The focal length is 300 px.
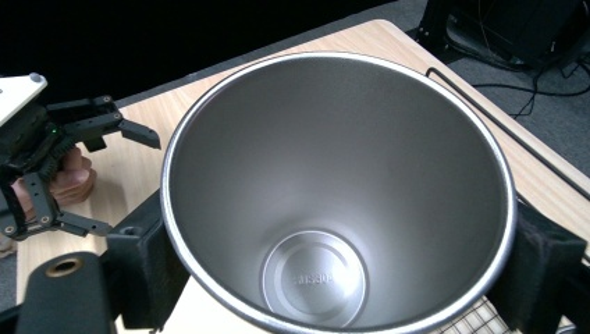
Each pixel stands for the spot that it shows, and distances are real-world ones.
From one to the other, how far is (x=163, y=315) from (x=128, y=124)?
0.885 feet

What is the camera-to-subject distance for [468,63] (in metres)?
1.430

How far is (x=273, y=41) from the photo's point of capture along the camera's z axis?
4.215 ft

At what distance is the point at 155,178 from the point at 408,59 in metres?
0.401

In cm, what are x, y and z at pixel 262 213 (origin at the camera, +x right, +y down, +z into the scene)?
(-1.2, 1.7, 11.0)

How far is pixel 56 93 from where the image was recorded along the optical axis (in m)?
0.977

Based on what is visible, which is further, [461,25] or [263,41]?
[461,25]

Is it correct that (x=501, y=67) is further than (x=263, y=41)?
Yes

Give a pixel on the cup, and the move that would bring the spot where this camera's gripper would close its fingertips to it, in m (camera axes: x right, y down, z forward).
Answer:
(334, 202), offset (0.007, 0.005, 0.007)

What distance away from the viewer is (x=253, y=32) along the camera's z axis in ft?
3.946

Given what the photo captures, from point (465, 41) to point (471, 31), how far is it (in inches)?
2.02

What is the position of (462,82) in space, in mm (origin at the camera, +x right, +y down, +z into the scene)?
(241, -122, 429)

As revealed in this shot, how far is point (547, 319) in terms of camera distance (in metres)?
0.065

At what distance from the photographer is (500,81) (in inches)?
53.42

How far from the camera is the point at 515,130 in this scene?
1.260 ft

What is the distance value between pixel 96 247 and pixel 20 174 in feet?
0.338

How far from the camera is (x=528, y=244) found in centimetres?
6.4

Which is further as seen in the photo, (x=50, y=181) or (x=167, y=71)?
(x=167, y=71)
